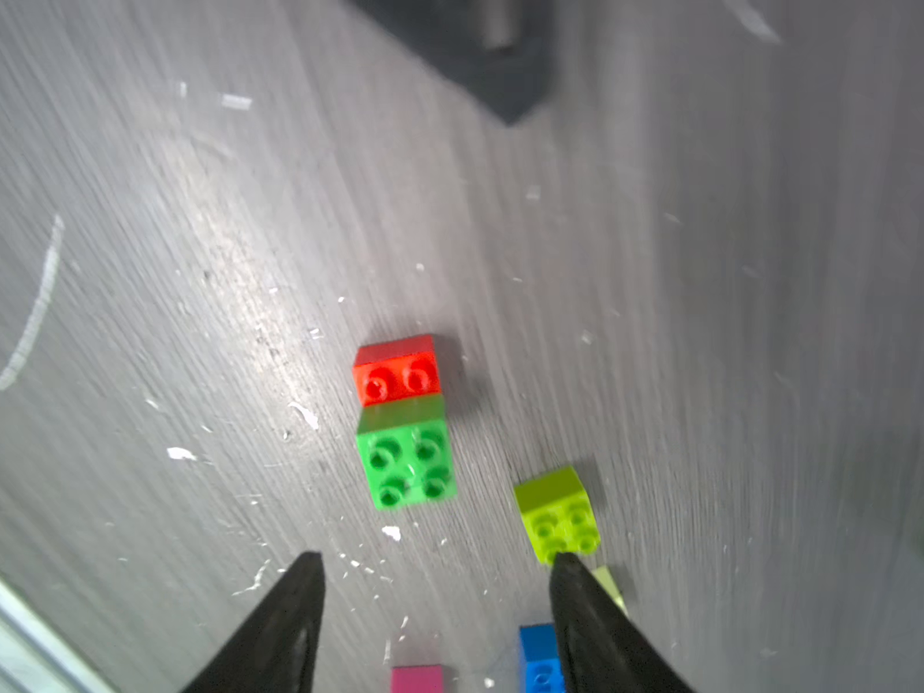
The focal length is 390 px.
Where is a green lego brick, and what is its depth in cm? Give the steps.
Position in the image: (409, 462)
Edge pixels: (362, 460), (448, 444)
Span in pixels = √((448 − 362)² + (460 − 444)²) = 87 px
Real span ≈ 3.1 cm
Depth = focal length × real span ÷ span in pixels = 390 × 3.1 ÷ 87 = 13.9 cm
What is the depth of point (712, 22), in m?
0.13
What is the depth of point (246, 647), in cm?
6.4
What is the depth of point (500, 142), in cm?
14.0
